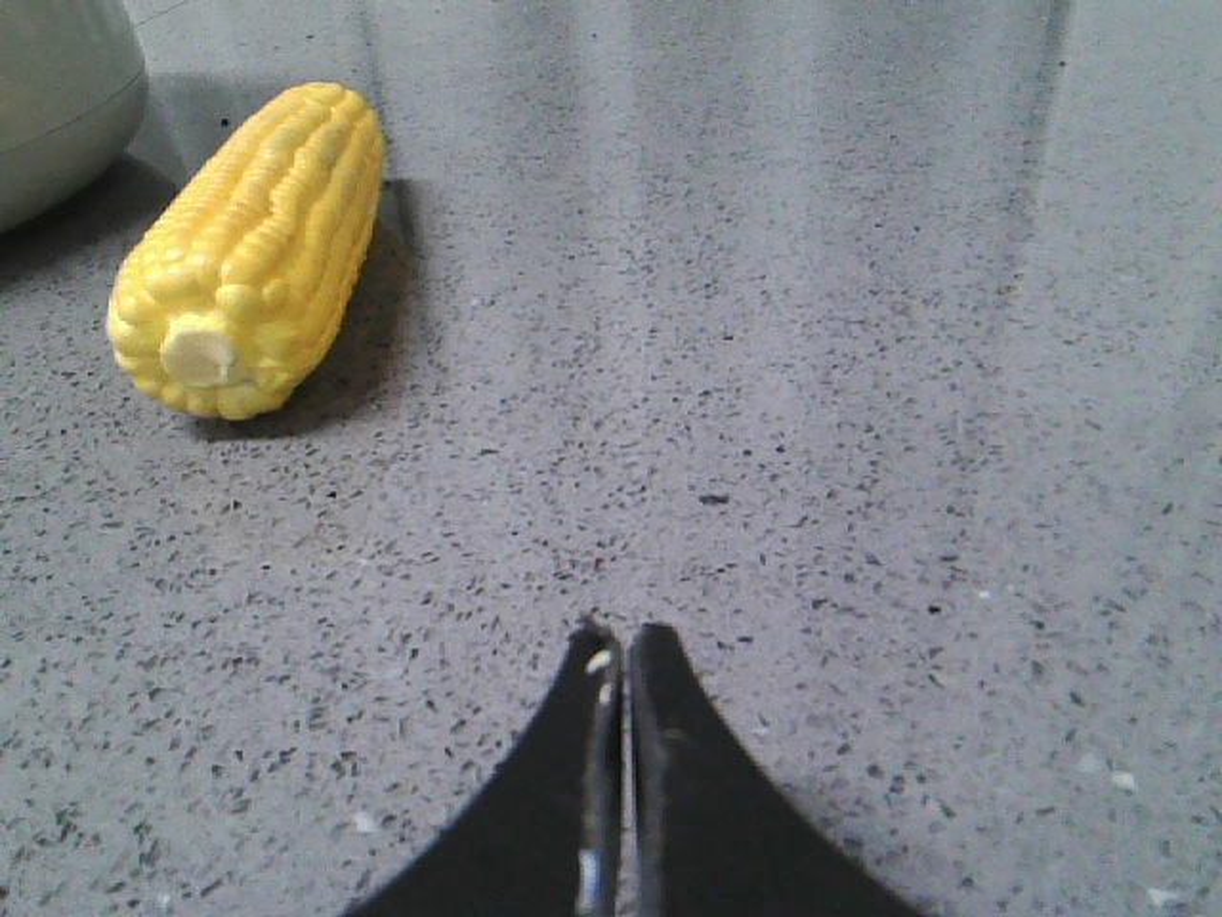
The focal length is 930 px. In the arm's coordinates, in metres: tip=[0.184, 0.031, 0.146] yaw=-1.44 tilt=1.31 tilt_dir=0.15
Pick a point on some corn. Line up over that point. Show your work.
Corn: at (251, 251)
Where the gripper would land: (643, 860)
Gap right in the image ≈ -0.080 m
Gap up in the image ≈ 0.120 m
Image right, in the arm's axes = (cos(yaw), sin(yaw)) = (cos(-1.44), sin(-1.44)) = (0.130, -0.991)
Image up, in the arm's axes = (-sin(yaw), cos(yaw)) = (0.991, 0.130)
Move = gap right * image right + gap up * image up = -0.080 * (0.130, -0.991) + 0.120 * (0.991, 0.130) = (0.109, 0.095) m
New position = tip + move = (0.184, 0.031) + (0.109, 0.095) = (0.293, 0.126) m
Distance to move = sqrt(0.109^2 + 0.095^2) = 0.145 m
Lined up before the move (within 0.02 m)? 0.145 >= 0.02, so no
